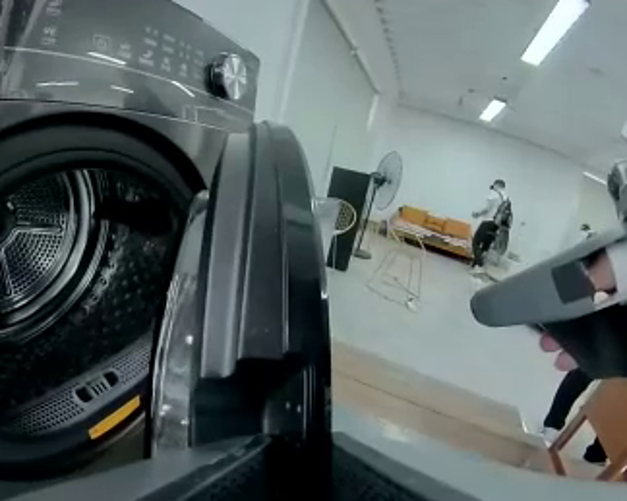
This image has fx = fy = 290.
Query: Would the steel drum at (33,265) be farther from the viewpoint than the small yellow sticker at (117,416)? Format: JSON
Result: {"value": true}
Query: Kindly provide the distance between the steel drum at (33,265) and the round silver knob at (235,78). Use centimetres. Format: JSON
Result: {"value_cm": 66.2}
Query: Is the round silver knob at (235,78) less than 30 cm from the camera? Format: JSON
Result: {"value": false}
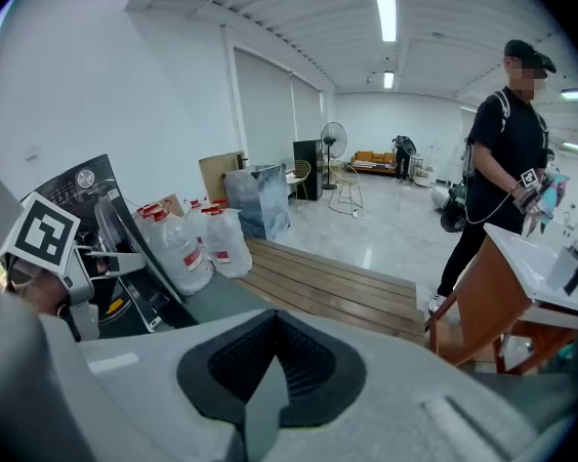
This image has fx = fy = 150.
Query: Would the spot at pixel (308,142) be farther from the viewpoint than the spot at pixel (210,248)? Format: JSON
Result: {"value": true}
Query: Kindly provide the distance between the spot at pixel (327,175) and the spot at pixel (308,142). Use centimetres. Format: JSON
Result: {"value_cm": 130.3}
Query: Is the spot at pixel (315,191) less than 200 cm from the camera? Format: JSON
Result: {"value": false}
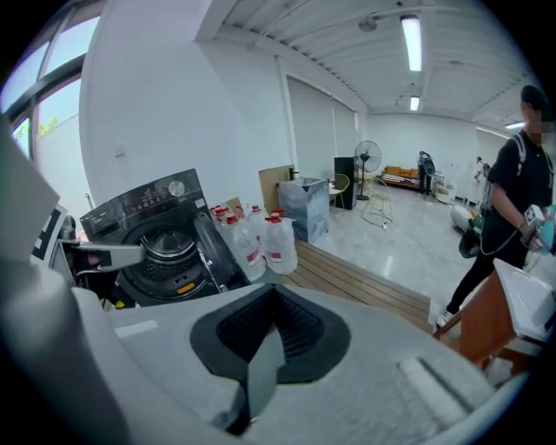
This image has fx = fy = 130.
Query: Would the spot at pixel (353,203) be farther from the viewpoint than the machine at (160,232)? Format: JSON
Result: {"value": true}
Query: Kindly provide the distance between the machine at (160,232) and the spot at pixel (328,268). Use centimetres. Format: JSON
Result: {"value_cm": 124.3}
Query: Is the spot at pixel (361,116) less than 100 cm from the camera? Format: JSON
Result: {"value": false}
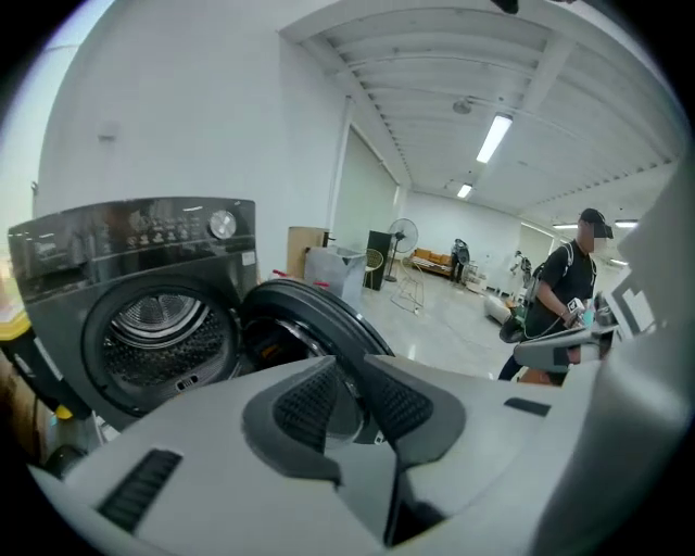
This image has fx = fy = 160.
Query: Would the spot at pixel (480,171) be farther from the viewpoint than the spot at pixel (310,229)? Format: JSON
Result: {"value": true}
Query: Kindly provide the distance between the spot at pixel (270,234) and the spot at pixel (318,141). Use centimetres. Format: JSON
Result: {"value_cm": 102.9}
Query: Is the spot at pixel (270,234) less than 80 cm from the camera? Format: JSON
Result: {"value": false}
